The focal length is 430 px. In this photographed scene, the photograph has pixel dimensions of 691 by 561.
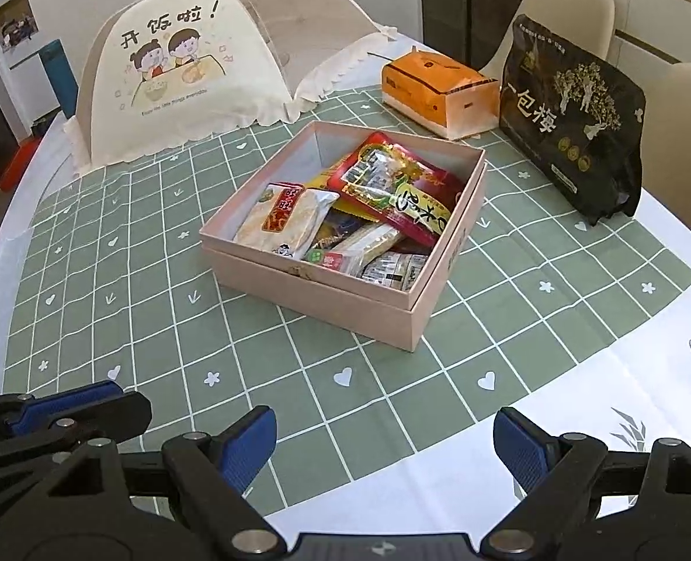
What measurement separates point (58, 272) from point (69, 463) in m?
0.51

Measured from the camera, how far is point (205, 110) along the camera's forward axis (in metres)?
0.61

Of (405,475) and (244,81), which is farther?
(244,81)

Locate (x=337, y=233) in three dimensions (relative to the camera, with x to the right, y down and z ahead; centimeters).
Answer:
(-0.7, -4.4, 40.6)

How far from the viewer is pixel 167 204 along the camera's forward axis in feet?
1.70

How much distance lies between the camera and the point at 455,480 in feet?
0.84

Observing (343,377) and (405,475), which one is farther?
(343,377)

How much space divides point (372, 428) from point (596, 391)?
0.17 m

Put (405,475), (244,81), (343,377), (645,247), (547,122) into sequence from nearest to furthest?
(405,475), (343,377), (645,247), (547,122), (244,81)

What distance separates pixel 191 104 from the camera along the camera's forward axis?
1.997 feet

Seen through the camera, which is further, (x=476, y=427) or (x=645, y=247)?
(x=645, y=247)

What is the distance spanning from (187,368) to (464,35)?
189.1 centimetres

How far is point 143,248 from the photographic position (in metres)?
0.47

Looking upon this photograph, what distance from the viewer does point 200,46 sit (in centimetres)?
59.1

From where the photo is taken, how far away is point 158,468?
3.14 inches

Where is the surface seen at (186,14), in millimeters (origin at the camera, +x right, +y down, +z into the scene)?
(-269, -437, 585)

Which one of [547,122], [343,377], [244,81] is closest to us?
[343,377]

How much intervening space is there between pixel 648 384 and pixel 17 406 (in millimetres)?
388

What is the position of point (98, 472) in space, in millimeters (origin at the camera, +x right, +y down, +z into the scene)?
(-51, 38, 72)

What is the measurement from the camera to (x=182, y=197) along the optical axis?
521mm

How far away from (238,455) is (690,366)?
347 mm

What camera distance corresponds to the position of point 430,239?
1.223 feet

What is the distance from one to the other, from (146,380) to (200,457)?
30.6cm
